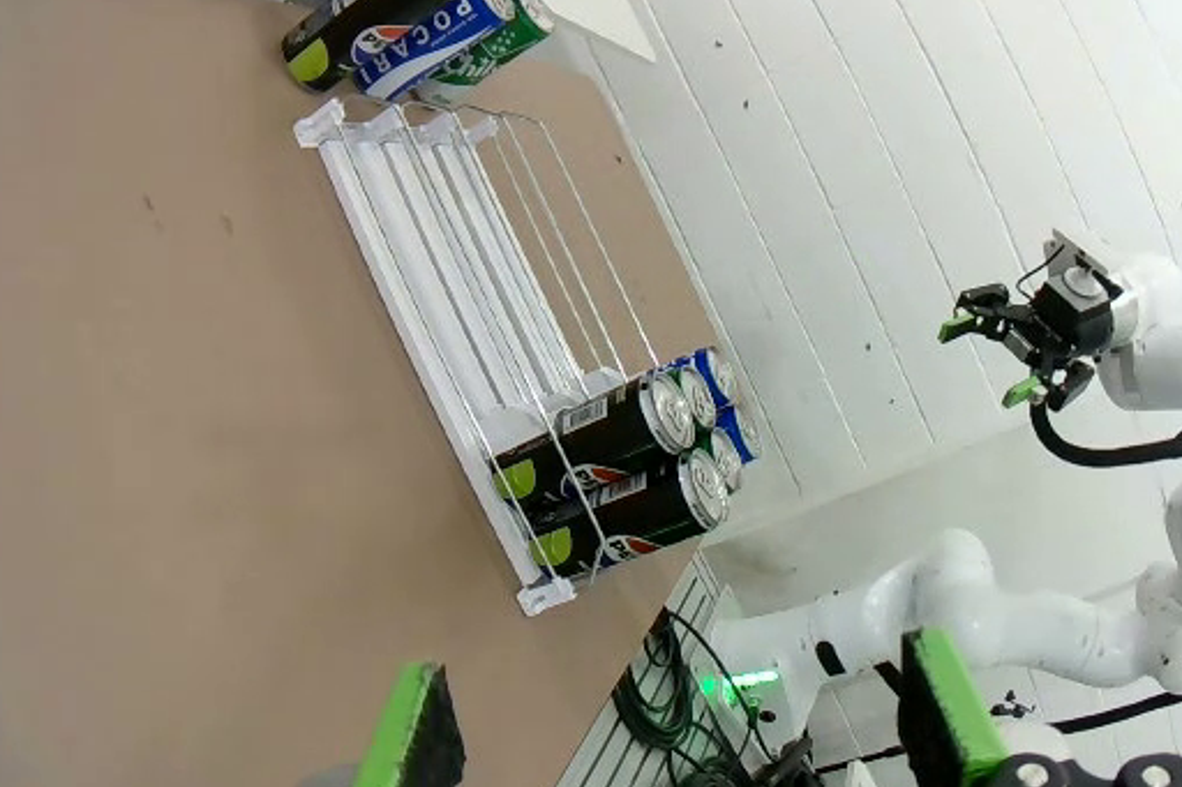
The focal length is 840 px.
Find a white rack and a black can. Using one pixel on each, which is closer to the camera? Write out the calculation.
White rack: pixel (490, 354), depth ≈ 62.5 cm
Black can: pixel (619, 435), depth ≈ 52.6 cm
Comparison: 52.6 < 62.5
Answer: black can
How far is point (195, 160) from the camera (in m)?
0.409
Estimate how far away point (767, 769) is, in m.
1.084
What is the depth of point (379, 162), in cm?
57.5
